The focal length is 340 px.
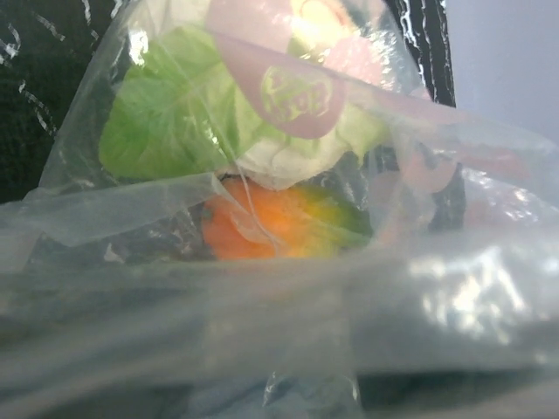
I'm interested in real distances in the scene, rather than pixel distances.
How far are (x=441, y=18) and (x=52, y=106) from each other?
41.9 cm

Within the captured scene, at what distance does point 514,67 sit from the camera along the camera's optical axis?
41.4cm

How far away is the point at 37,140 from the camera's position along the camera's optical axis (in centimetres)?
14.3

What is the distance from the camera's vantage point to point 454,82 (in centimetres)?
41.6

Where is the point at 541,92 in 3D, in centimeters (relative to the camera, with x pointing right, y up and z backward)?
(31.1, 14.3, -40.2)

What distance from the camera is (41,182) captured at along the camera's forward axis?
0.450ft

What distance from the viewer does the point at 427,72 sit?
371 mm

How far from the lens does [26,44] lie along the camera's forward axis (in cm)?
14.0

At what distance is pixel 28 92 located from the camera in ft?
0.46

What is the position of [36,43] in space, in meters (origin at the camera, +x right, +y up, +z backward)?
(-0.103, 0.072, -0.143)

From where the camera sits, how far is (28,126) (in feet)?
0.46

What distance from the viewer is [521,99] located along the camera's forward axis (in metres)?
0.42

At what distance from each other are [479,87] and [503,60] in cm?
3.8

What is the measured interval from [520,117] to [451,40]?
0.13 metres

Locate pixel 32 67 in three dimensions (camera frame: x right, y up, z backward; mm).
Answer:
(-104, 61, -142)
